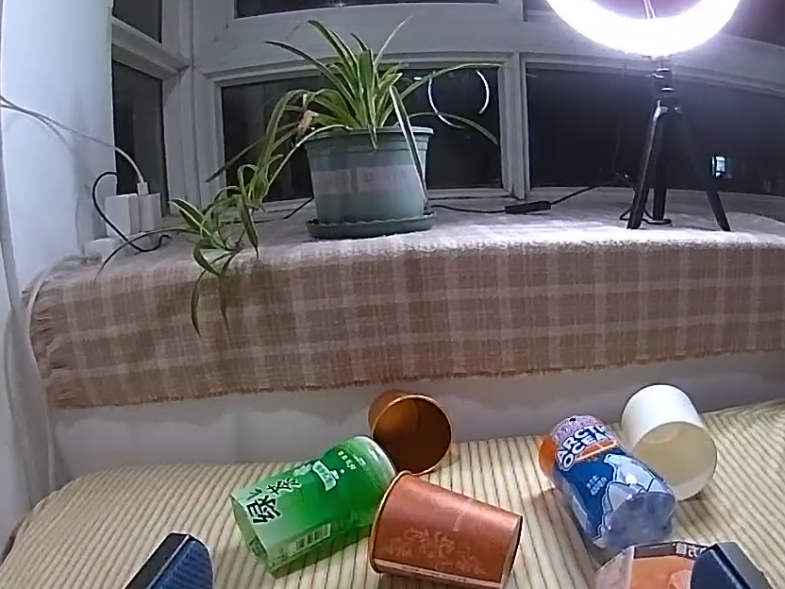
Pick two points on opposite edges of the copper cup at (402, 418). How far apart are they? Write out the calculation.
Real size ≈ 8.0 cm
Edge pixels: (383, 393), (439, 464)
Size in pixels = √((439 − 383)² + (464 − 393)²) = 90 px
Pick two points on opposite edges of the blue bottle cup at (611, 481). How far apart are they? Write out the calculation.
Real size ≈ 6.1 cm
Edge pixels: (569, 506), (645, 462)
Size in pixels = √((645 − 569)² + (506 − 462)²) = 88 px
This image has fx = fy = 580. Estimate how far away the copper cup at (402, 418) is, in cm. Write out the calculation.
Distance = focal length × real size ÷ size in pixels = 580 × 8.0 ÷ 90 = 51.6 cm
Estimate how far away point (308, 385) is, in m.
0.547
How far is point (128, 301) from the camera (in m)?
0.496
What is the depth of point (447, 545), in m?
0.340
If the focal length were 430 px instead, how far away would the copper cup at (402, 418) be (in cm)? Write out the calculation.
Distance = focal length × real size ÷ size in pixels = 430 × 8.0 ÷ 90 = 38.2 cm
